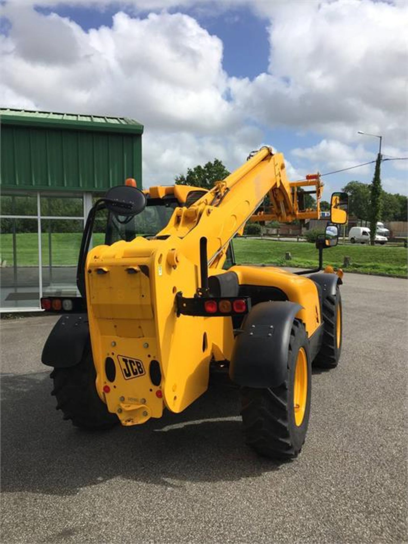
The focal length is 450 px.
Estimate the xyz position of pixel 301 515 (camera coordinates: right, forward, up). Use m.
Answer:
(0.60, 2.75, -1.50)

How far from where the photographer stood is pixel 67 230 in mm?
11352

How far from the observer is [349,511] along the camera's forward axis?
110 inches

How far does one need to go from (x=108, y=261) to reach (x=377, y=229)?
45771 millimetres

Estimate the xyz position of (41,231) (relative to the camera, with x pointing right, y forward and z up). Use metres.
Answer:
(-3.88, 10.66, 0.98)

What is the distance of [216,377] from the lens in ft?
12.0

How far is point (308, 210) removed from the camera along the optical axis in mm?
5758

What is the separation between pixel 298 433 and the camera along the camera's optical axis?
3.45 meters

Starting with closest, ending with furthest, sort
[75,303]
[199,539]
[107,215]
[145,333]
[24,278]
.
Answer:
[199,539] < [145,333] < [75,303] < [107,215] < [24,278]

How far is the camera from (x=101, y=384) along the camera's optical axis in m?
3.28

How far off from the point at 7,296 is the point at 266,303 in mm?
8938

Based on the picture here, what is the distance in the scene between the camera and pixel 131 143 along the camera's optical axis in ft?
32.9

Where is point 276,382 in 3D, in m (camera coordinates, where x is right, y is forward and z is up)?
(0.51, 3.12, -0.77)

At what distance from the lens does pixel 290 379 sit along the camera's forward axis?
3.38 meters

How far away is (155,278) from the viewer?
2.94 meters

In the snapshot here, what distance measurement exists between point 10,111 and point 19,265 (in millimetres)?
4033

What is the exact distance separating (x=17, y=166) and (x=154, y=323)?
7.81m

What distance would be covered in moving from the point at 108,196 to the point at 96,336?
3.36 ft

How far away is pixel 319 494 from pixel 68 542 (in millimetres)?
1600

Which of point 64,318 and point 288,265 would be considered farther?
point 288,265

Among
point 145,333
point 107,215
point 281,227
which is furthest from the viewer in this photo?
point 281,227

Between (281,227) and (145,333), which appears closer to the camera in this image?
(145,333)

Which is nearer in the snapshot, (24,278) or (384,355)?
(384,355)
